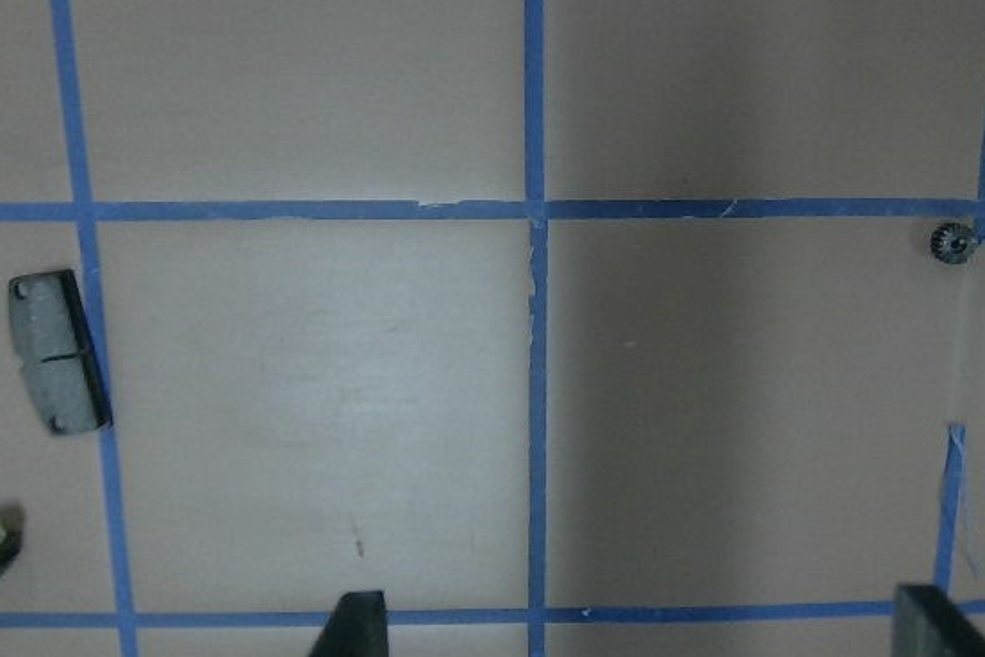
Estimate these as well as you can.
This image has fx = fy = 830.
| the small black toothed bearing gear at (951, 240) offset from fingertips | 7.4 inches to the right, then 2.4 inches up, then 11.5 inches forward |
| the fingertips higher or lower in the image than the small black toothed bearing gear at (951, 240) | lower |
